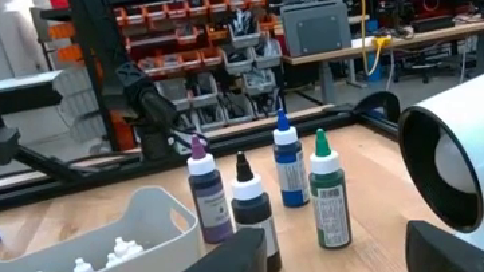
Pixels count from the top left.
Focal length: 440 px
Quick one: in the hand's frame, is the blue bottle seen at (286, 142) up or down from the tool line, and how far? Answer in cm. 10.1 centimeters down.
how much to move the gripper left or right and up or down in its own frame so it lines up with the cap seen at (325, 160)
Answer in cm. 1.5 centimeters right, 8.6 centimeters down.
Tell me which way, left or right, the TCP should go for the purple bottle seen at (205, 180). Left.
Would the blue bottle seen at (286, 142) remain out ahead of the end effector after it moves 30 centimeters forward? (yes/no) Yes.
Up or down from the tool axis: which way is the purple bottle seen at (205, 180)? Down.
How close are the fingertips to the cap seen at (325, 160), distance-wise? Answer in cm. 29.9 centimeters.
